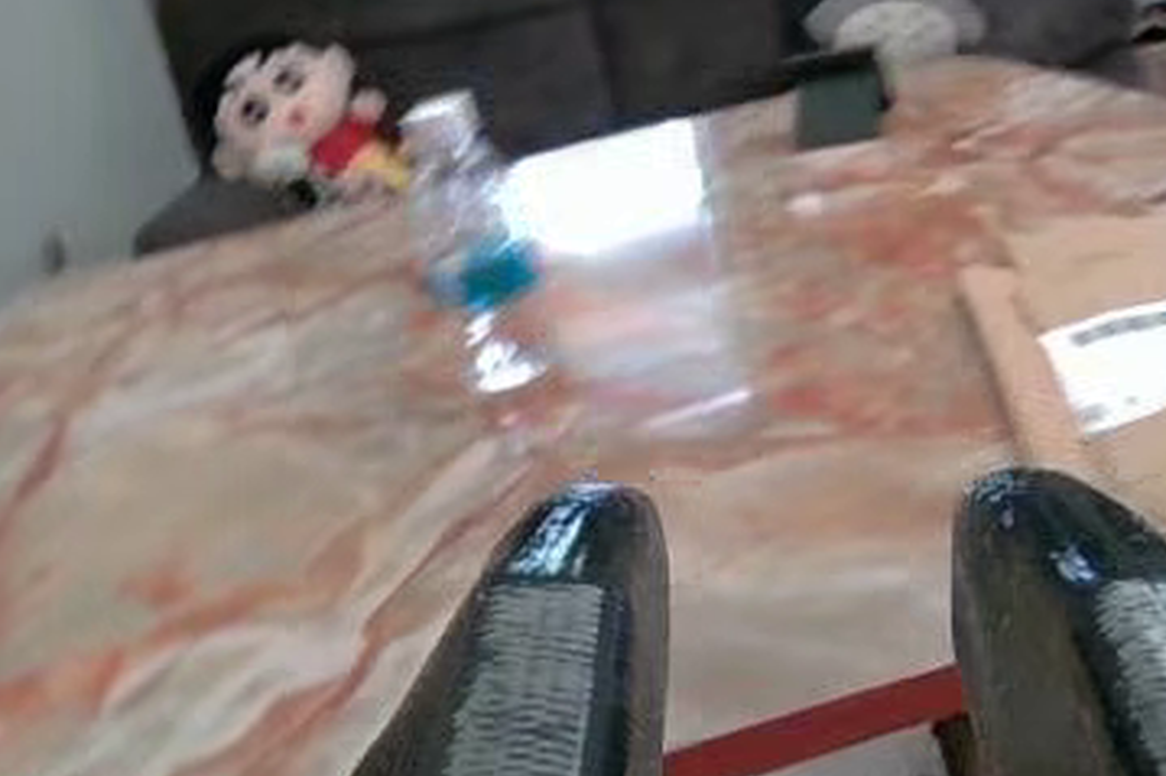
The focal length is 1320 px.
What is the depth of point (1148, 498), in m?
0.408
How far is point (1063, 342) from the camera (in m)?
0.528
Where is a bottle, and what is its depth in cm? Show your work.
Location: (475, 258)
Endpoints: (428, 99), (514, 389)
Size in pixels = sqrt((514 - 428)^2 + (389 - 99)^2) = 302 px
Real size: about 13.5 cm
Depth = focal length * real size / size in pixels = 1320 * 13.5 / 302 = 59.0 cm
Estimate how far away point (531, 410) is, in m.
0.599
